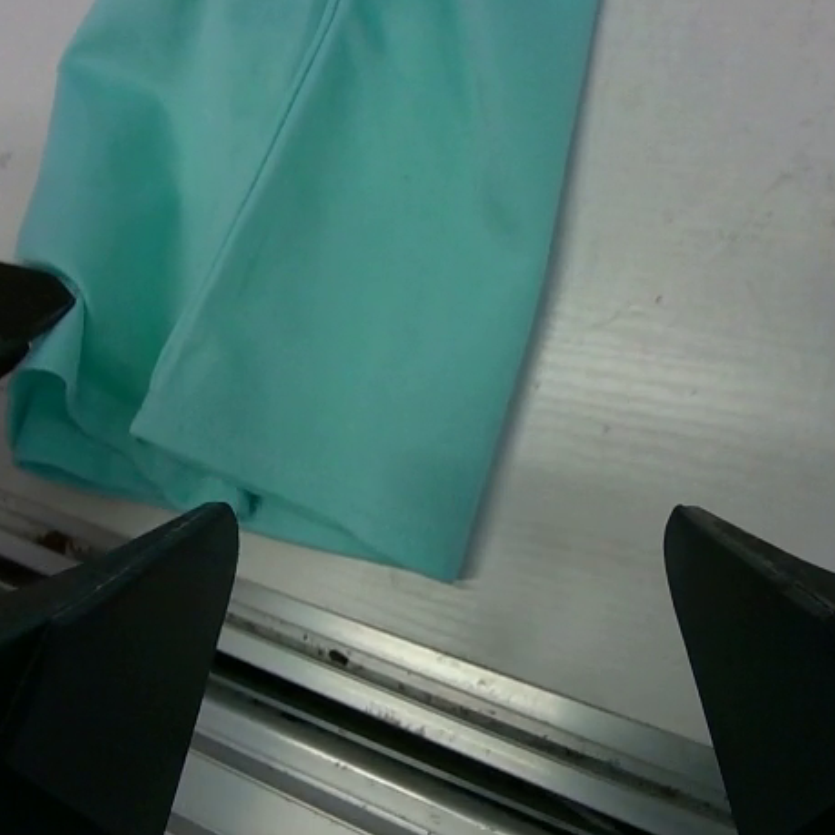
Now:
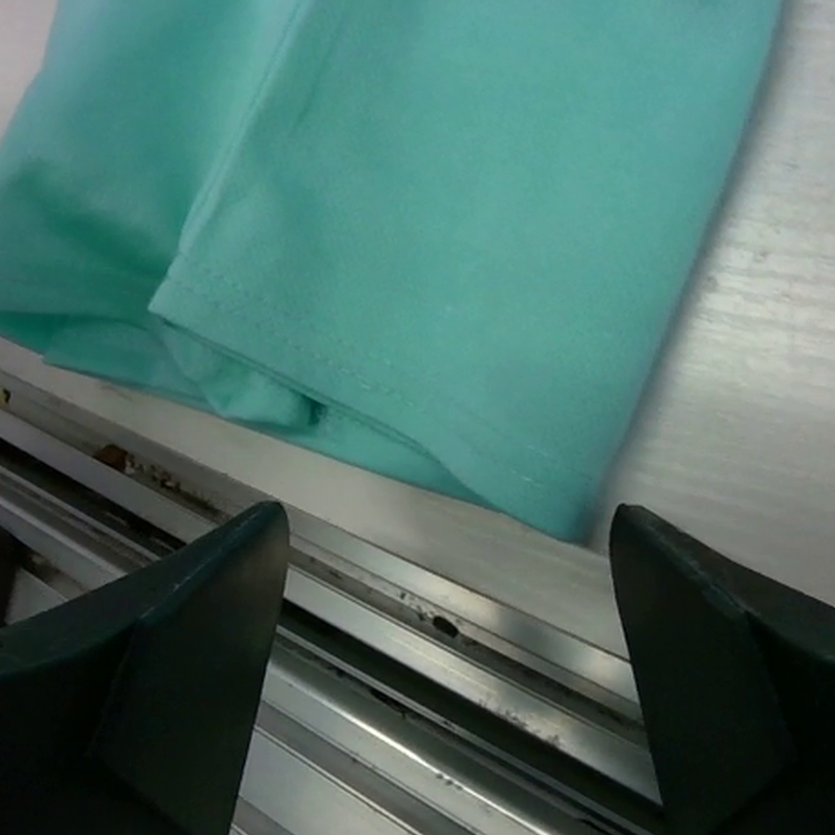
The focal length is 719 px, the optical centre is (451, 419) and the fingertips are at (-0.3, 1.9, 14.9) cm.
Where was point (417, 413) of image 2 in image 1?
[331, 499]
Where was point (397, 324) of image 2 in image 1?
[317, 437]
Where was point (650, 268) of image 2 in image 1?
[485, 398]
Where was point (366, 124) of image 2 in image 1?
[288, 296]
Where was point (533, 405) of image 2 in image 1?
[414, 490]
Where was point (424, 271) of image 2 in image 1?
[335, 399]
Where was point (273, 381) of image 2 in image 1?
[224, 481]
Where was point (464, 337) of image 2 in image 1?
[365, 445]
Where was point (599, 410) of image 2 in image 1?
[460, 492]
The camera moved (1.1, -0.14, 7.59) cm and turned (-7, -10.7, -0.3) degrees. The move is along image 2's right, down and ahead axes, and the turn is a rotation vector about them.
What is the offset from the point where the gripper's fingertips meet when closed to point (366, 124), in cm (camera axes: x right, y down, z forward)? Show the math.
Same point in image 1: (288, 296)
Lens distortion: small
Without the rotation = (288, 296) rotated by (7, 10.7, 0.3) degrees = (423, 207)
Shift in y = 207 - 124 = 83 px
Pixels from centre = 207 - 419 = -212 px
Depth = (focal length * move down - pixels from centre * move ahead) / shift = (719 * (-0.14) - (-212) * 7.59) / 83 = (-100.66 - (-1609.08)) / 83 = 1508.42 / 83 = 18.2 cm
Right of the camera = (x - centre x) * depth / focal length = (366 - 451) * 18.2 / 719 = -2.2 cm
Down from the camera = (y - centre y) * depth / focal length = (124 - 419) * 18.2 / 719 = -7.5 cm
From the fingertips = (right, down, depth) - fingertips = (-2.2, -7.5, 18.2) - (-0.3, 1.9, 14.9) = (-1.9, -9.4, 3.3) cm
Would the fingertips close on that exact spot? no
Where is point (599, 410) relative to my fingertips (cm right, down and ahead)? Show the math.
Same point in image 1: (460, 492)
Lens distortion: too large to triangulate
Depth by eye: about 14.6 cm
Right of the camera = (x - centre x) * depth / focal length = (599 - 451) * 14.6 / 719 = 3.0 cm
Down from the camera = (y - centre y) * depth / focal length = (410 - 419) * 14.6 / 719 = -0.2 cm
From the fingertips = (right, down, depth) - fingertips = (3.0, -0.2, 14.6) - (-0.3, 1.9, 14.9) = (3.3, -2.1, -0.3) cm
Would the fingertips close on that exact spot? maybe
